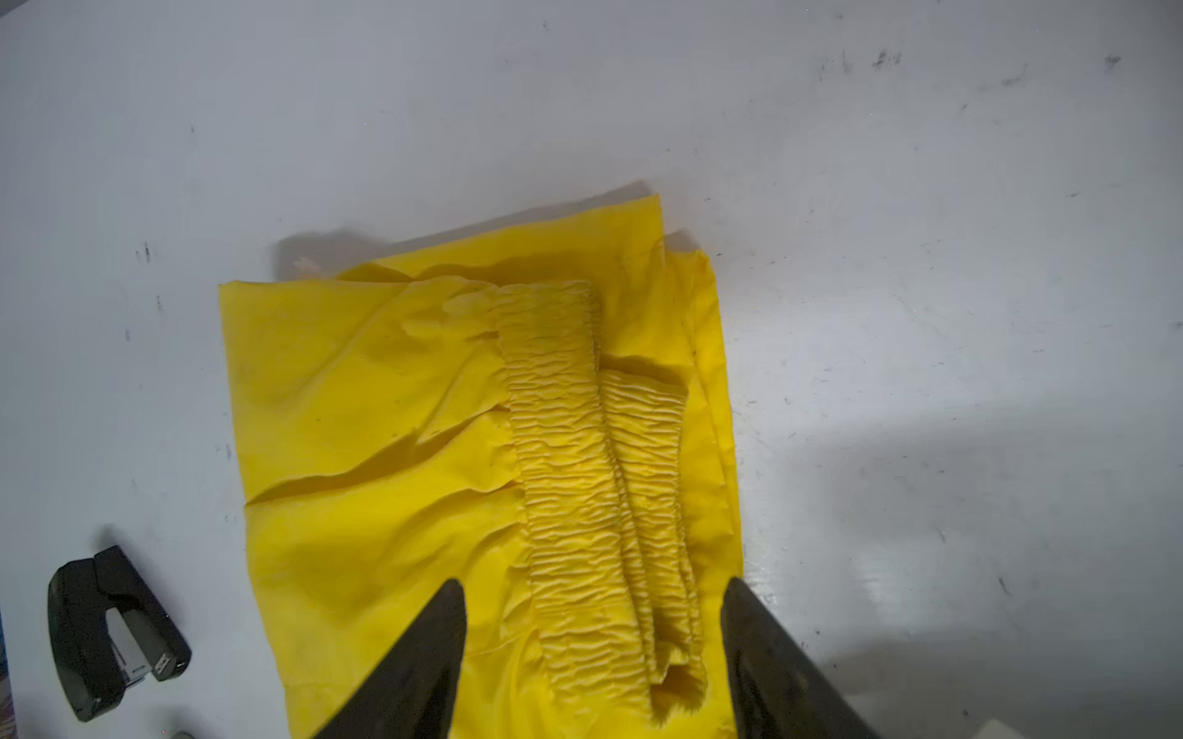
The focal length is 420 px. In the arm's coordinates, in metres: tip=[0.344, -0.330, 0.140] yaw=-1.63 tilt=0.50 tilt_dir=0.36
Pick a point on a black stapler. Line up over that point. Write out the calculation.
Black stapler: pixel (116, 633)
Where the gripper would land: (629, 487)
Error right in the picture ≈ -0.363 m
Error up in the picture ≈ -0.126 m
Picture right, in the arm's axes = (cos(yaw), sin(yaw)) = (cos(-1.63), sin(-1.63)) = (-0.059, -0.998)
Picture up, in the arm's axes = (-sin(yaw), cos(yaw)) = (0.998, -0.059)
Move = error right × picture right + error up × picture up = -0.363 × (-0.059, -0.998) + (-0.126) × (0.998, -0.059) = (-0.104, 0.370) m
Target = tip + move = (0.344, -0.330) + (-0.104, 0.370) = (0.240, 0.040) m
Length of the move = √((-0.104)² + 0.370²) = 0.384 m
Lined up to begin with (within 0.02 m)? 0.384 ≥ 0.02, so no
